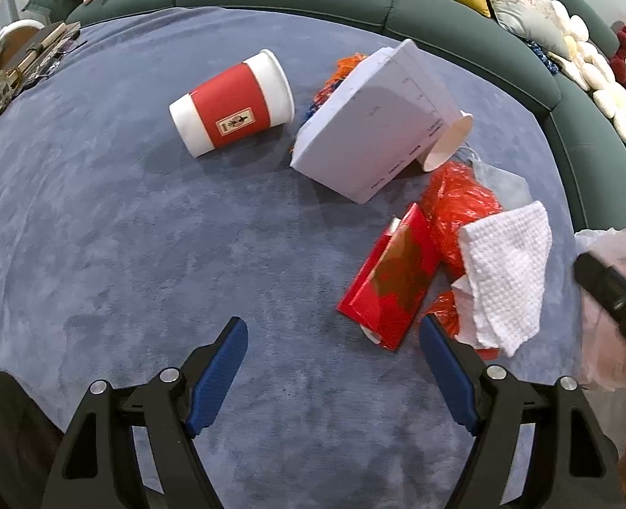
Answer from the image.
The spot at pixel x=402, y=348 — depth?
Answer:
181 millimeters, roughly.
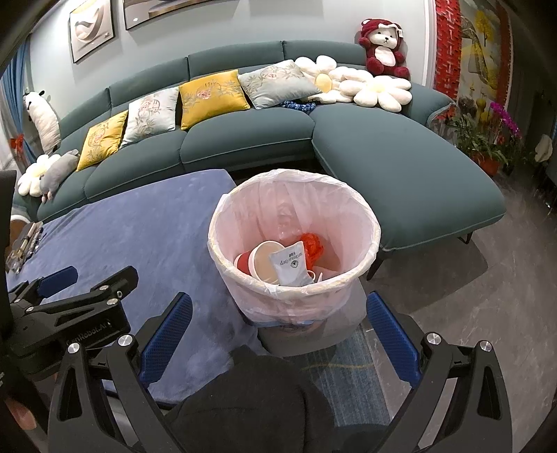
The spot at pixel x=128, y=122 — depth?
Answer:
1072 millimeters, roughly.
